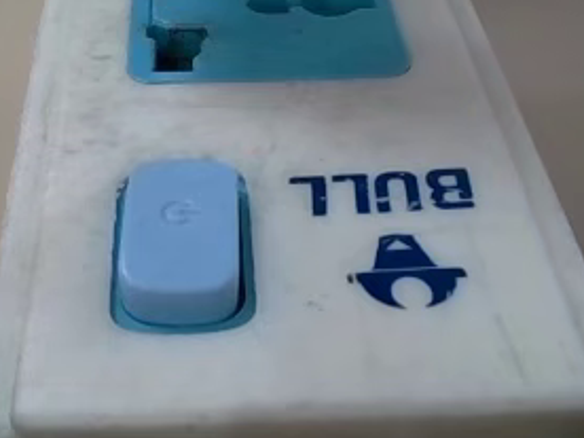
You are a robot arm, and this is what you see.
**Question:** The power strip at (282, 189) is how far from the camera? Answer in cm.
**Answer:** Close to 8.0 cm.

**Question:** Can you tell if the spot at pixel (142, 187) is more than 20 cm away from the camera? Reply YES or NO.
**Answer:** NO.

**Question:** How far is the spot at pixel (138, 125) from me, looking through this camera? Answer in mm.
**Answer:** About 85 mm.

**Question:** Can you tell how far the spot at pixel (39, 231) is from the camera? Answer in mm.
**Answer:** About 75 mm from the camera.

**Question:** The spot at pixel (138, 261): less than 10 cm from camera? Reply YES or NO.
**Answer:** YES.

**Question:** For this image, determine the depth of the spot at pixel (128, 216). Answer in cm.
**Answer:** Looks like 7.3 cm.

